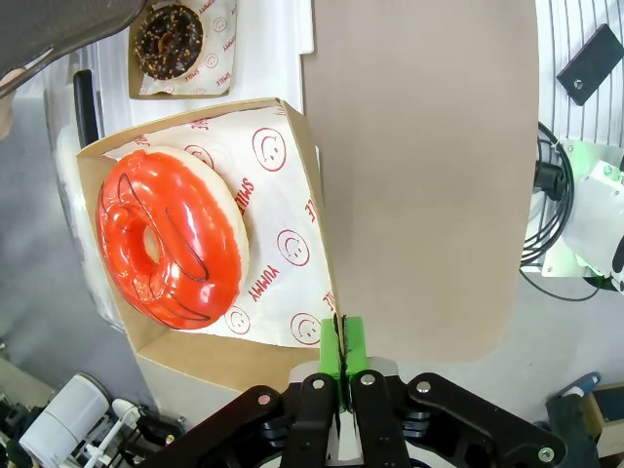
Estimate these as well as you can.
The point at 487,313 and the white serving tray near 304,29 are 16.2 in apart.
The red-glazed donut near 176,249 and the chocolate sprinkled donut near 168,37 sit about 12.8 in from each other.
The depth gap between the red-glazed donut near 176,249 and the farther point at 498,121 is 7.9 in.
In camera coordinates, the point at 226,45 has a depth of 13.7 in.
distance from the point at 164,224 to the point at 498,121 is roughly 14.0 in
